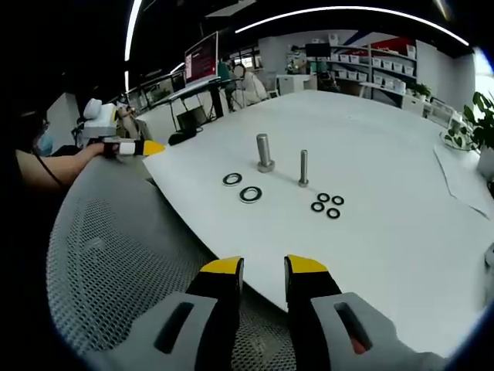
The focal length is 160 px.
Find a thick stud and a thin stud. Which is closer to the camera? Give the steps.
Thick stud: pixel (265, 153), depth ≈ 27.4 cm
Thin stud: pixel (303, 168), depth ≈ 23.2 cm
Compare the depths: 23.2 < 27.4
Answer: thin stud
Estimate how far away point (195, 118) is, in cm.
206.3
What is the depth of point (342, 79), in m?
3.63
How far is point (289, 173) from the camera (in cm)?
28.1
